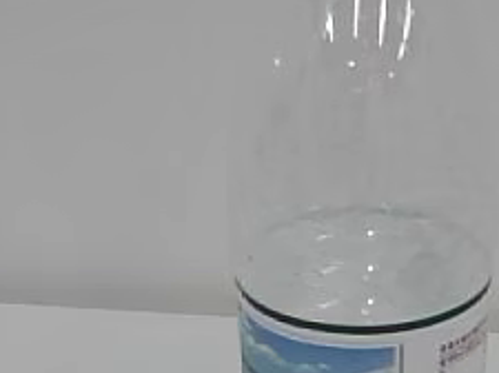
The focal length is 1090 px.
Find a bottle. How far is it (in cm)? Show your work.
Location: (362, 183)
Endpoints: (233, 266), (489, 266)
Size in pixels = 489 − 233 = 256 px
Physical size ≈ 5.9 cm
Distance = focal length × physical size ÷ size in pixels = 1090 × 5.9 ÷ 256 = 25.1 cm
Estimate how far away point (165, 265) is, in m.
0.511
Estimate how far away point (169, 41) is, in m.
0.455
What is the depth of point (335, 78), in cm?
22.9
